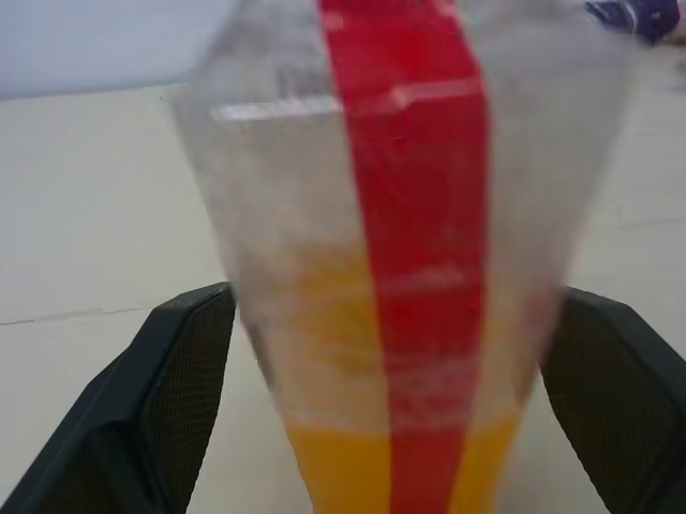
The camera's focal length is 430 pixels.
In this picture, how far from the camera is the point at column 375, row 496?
7.6 centimetres
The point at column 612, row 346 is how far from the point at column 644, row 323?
0.9 centimetres
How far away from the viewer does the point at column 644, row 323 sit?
7.2 centimetres
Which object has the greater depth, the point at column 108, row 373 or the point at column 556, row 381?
the point at column 556, row 381
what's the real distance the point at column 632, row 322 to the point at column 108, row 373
8.6 centimetres
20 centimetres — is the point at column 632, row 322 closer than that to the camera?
yep
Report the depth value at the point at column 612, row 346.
6.9 centimetres
